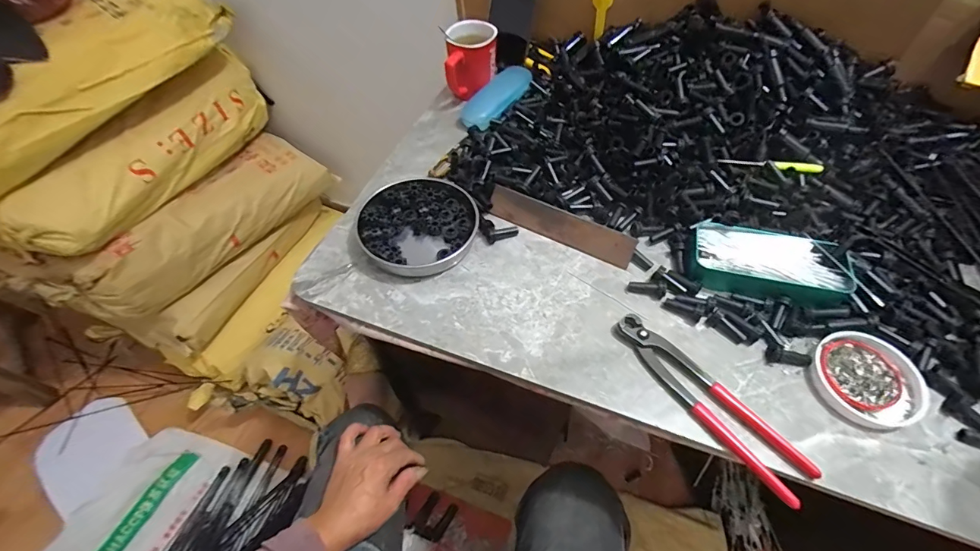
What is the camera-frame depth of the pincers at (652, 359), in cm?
38.9
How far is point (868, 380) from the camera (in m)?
0.382
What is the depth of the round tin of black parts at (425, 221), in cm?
50.4
